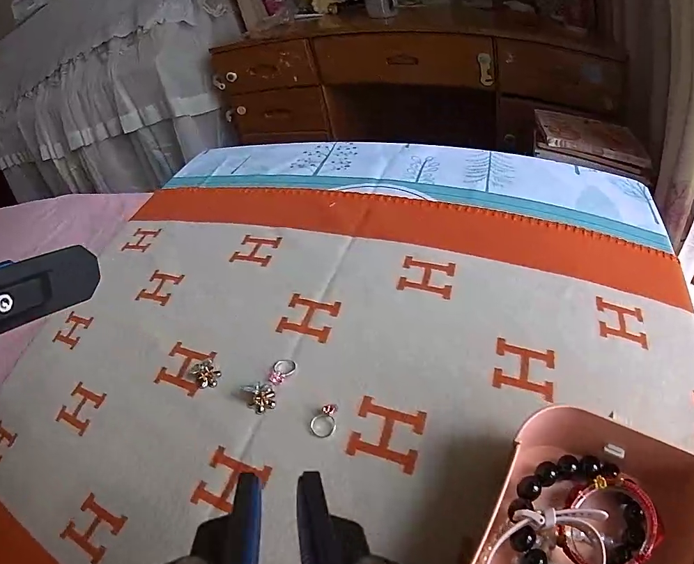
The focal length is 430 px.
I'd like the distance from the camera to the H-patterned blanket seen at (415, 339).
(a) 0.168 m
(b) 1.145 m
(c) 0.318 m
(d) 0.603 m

c

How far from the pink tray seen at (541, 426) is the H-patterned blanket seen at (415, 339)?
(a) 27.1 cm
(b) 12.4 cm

b

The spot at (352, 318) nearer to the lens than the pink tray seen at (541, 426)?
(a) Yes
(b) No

b

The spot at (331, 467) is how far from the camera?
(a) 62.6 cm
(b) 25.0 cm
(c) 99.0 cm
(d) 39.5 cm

b

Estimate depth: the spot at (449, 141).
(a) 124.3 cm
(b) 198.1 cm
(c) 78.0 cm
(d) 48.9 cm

a

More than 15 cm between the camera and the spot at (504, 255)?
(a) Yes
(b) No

a

